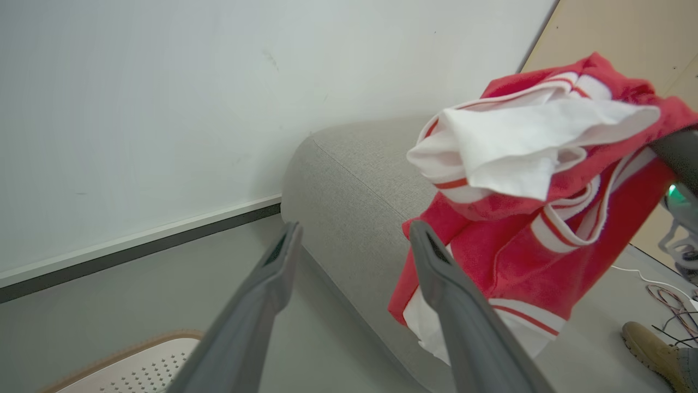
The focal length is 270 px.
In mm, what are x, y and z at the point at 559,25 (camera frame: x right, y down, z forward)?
(840, -734, 1018)

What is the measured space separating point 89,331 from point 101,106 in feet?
1.31

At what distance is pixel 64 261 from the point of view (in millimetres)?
482

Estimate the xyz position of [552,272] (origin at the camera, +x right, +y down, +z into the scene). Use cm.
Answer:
(13.5, 4.3, 17.4)

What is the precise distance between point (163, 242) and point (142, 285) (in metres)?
0.10

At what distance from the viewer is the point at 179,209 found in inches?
23.54

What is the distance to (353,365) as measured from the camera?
0.53 metres

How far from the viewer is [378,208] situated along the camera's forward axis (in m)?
0.44

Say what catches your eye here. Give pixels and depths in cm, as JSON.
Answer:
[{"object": "jersey", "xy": [534, 180], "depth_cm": 11.5}, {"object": "sofa", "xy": [349, 180], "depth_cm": 48.0}]

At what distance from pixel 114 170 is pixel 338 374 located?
1.858 feet

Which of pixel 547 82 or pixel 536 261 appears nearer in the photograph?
pixel 547 82

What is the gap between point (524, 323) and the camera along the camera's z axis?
0.19m

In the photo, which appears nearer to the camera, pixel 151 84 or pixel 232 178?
pixel 151 84

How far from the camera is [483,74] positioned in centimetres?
116.4

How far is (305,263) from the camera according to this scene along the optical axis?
700 mm

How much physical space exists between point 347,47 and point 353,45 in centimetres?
1.8

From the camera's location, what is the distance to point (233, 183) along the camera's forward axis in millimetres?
658
